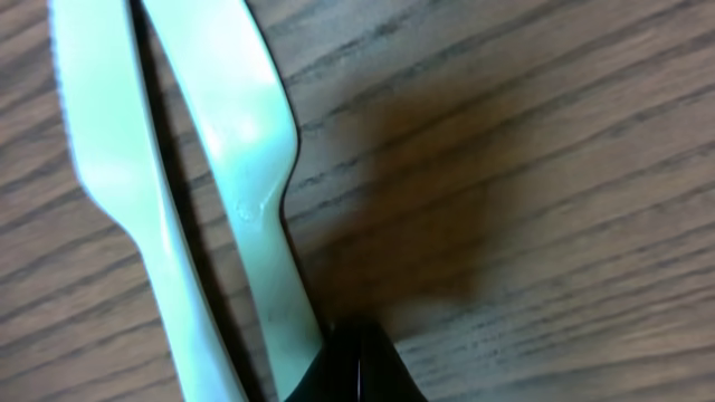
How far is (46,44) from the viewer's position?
0.08m

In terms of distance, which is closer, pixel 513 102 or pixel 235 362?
pixel 513 102

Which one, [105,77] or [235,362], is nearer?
[105,77]

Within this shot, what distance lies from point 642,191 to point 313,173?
0.253 feet

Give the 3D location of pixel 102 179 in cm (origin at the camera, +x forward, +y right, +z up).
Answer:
(8.5, -6.0, 0.5)

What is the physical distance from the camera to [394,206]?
88mm

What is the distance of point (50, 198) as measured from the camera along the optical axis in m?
0.09

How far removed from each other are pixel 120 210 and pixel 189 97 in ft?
0.11

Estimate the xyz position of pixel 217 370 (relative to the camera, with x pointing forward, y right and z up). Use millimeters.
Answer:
(95, -36, -45)

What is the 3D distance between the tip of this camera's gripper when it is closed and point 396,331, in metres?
0.01

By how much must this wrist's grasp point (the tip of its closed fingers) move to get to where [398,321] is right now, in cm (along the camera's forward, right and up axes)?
(0.0, 1.2, 0.3)

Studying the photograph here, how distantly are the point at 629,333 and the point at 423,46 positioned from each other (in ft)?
0.29

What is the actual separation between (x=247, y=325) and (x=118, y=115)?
0.200 ft

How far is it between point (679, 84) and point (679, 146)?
0.01 meters

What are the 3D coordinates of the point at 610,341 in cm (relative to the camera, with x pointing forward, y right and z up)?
(9.3, 6.6, -3.7)

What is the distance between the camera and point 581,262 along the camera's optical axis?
8.8 centimetres

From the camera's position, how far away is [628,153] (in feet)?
0.27

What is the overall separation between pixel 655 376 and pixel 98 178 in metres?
0.15

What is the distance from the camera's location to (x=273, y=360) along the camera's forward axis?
9.5cm

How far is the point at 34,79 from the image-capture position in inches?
3.38

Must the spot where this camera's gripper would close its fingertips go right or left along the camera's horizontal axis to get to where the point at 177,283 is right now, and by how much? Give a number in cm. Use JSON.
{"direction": "left", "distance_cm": 4.4}

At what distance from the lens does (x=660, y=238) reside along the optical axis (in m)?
0.09

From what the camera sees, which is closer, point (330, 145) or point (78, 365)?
point (330, 145)

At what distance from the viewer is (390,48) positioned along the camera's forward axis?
7.9cm
